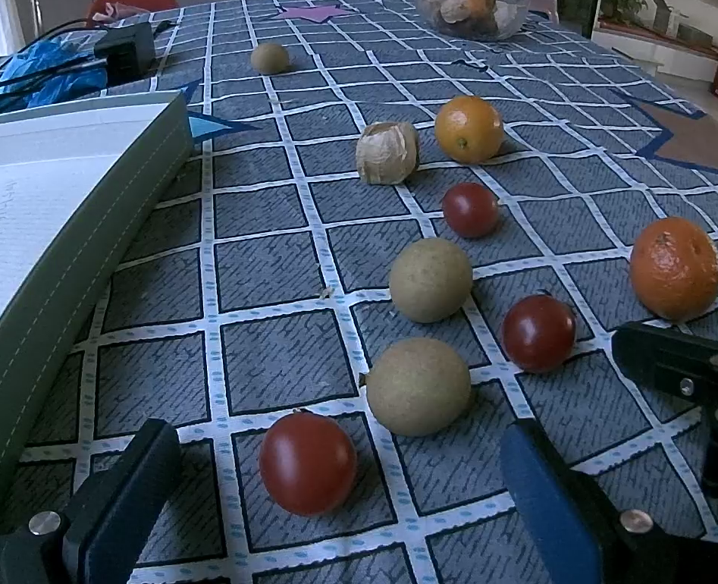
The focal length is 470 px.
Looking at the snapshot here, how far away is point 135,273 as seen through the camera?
16.2 cm

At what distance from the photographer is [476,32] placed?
0.399m

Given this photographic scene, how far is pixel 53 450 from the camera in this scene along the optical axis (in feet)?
0.360

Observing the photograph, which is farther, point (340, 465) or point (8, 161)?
point (8, 161)

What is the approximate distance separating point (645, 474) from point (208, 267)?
6.31 inches

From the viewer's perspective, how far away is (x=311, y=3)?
0.521 m

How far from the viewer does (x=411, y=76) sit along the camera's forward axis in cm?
31.1

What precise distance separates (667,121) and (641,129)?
0.050 m

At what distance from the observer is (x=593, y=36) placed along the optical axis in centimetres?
194.7

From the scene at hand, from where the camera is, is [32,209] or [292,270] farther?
[32,209]

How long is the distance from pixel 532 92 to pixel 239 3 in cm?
43.5

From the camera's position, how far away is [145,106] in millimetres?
212

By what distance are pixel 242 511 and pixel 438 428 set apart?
5.3cm

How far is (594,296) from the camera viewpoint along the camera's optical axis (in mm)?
160

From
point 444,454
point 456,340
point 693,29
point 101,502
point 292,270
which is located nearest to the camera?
point 101,502

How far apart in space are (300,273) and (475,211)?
6.9 centimetres

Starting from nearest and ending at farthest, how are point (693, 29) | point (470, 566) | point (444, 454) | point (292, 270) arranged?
point (470, 566)
point (444, 454)
point (292, 270)
point (693, 29)

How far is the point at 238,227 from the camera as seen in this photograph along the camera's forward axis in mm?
181

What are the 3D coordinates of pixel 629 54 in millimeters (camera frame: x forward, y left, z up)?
(2065, -1541, 1345)

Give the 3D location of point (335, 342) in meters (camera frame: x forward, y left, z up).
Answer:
(0.143, 0.007, -0.015)

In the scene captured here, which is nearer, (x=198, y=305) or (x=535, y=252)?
(x=198, y=305)

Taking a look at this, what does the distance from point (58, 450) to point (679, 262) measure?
211mm

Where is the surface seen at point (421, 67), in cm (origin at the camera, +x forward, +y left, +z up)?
(32.6, -4.9, 17.1)
